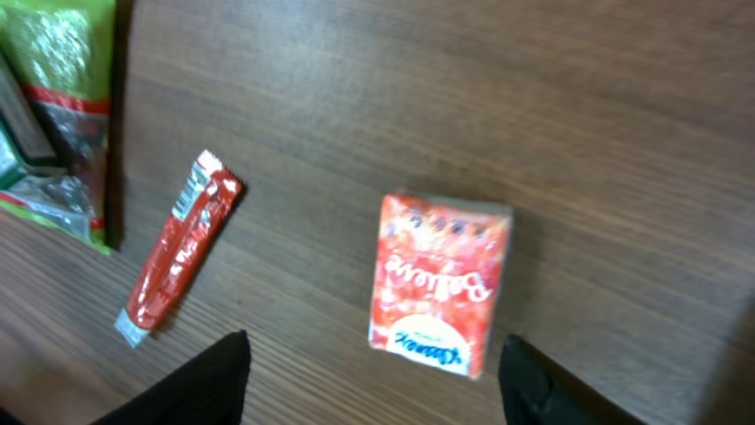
(1) Where along the depth axis is the small red packet, counting from the camera?
Solution: I'd say 14.9 centimeters.
(2) How wide is the red stick pack, for grasping purposes?
Solution: 3.0 centimeters, roughly.
(3) How much distance separates the camera from the red stick pack?
Solution: 23.3 centimeters, roughly.
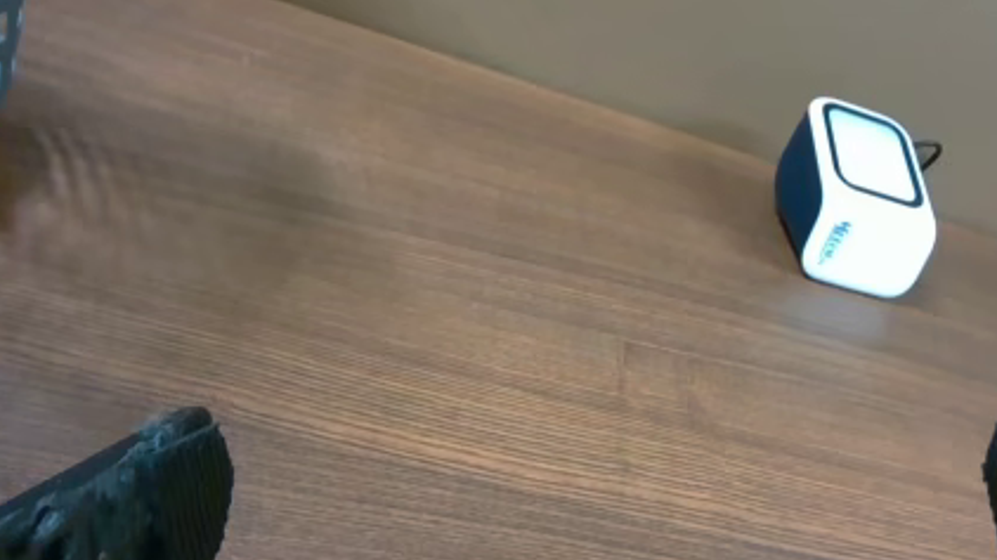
(4) Where along the depth axis is the white box-shaped plastic scanner, counting from the camera?
Solution: I'd say 50.1 centimeters.
(5) How wide is the white box-shaped plastic scanner, for grasping purposes?
Solution: 11.4 centimeters, roughly.
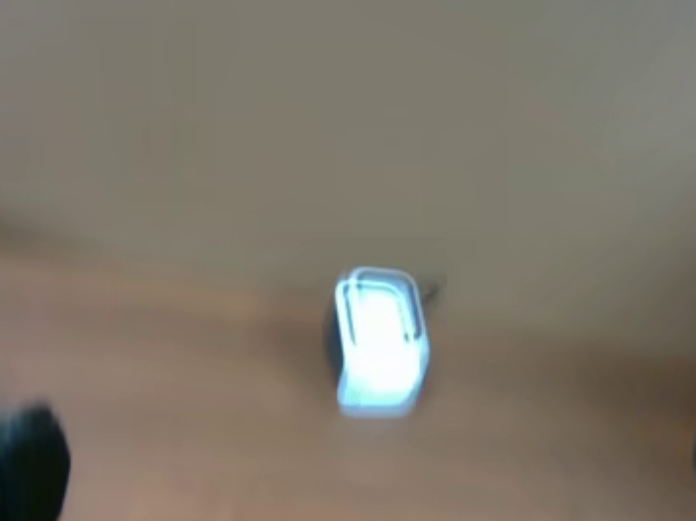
(6) Where along the depth axis is the scanner, counting from the camera?
Solution: I'd say 69.0 centimeters.
